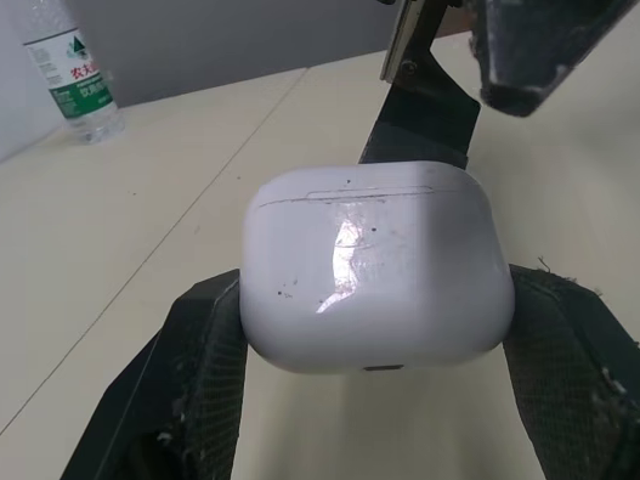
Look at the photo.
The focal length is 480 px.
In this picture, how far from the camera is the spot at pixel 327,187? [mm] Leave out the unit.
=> 92
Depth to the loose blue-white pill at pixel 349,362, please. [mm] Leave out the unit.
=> Not in frame.
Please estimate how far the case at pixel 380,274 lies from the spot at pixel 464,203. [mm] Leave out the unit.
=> 23
